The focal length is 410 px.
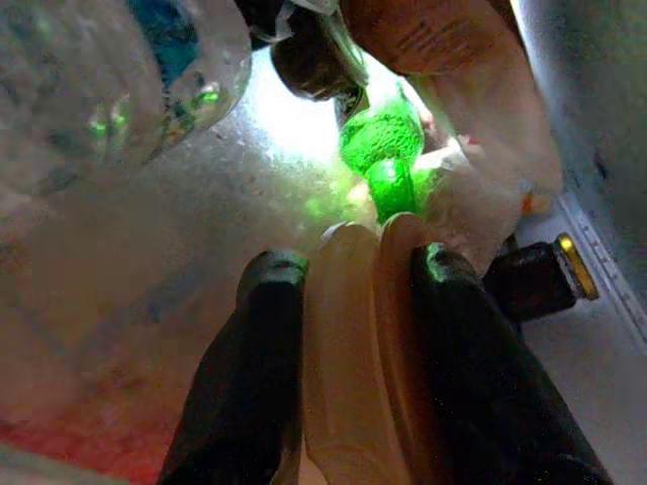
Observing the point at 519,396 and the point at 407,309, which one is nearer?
the point at 519,396

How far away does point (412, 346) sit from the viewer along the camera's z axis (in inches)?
2.80

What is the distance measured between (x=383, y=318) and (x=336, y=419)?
0.019 m

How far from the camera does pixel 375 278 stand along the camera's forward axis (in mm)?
78

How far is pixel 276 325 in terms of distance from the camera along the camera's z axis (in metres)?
0.066

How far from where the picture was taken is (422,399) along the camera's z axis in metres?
0.065

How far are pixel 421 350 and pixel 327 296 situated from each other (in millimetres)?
19

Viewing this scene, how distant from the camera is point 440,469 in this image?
0.059 meters

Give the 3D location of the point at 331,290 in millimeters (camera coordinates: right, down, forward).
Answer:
(1, 9, 77)

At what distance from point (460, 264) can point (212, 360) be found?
5.2cm

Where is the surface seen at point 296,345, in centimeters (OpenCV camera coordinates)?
(-0.5, 1.7, 6.8)

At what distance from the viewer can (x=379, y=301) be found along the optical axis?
0.243ft

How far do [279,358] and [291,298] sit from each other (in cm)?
1.3

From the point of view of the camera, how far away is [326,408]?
0.210 feet

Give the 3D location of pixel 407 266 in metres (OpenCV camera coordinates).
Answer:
(0.017, 0.005, 0.086)

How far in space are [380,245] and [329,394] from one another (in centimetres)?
3.2

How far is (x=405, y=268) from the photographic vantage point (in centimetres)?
8.5

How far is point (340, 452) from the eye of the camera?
61mm

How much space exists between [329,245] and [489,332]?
4.0cm
